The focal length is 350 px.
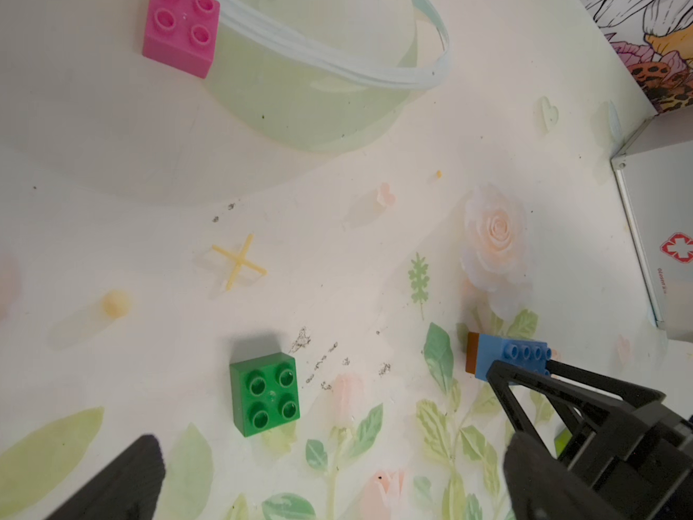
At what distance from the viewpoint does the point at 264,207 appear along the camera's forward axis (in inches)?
8.26

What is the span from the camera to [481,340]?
0.271 m

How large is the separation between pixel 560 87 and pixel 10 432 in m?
0.534

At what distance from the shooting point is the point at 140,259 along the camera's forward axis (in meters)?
0.174

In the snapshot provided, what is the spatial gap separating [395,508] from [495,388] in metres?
0.106

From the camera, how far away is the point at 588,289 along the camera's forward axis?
1.382 ft

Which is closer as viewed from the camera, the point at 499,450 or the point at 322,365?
the point at 322,365

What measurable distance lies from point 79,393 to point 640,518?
0.885 ft

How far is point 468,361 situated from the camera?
0.973ft

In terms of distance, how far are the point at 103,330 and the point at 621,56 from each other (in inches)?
27.13

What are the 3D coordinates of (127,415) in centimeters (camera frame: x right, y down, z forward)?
(-10.5, 7.0, 16.8)

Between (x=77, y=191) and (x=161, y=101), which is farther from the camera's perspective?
(x=161, y=101)

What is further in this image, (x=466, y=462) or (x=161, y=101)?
(x=466, y=462)

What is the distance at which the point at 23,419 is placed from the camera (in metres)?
0.148

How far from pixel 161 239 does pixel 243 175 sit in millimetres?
56

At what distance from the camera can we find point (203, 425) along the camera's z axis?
0.613ft

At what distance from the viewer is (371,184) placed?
0.255m

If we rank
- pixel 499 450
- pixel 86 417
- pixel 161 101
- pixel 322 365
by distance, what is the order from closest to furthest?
pixel 86 417, pixel 161 101, pixel 322 365, pixel 499 450

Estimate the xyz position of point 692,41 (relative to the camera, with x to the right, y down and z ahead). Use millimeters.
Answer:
(455, -270, 476)

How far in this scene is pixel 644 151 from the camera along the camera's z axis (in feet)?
1.443

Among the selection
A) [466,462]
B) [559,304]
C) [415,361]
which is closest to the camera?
[415,361]

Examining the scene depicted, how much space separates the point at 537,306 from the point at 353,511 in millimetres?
252

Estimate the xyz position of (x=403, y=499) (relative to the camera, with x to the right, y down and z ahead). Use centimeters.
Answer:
(4.0, 16.1, 25.7)
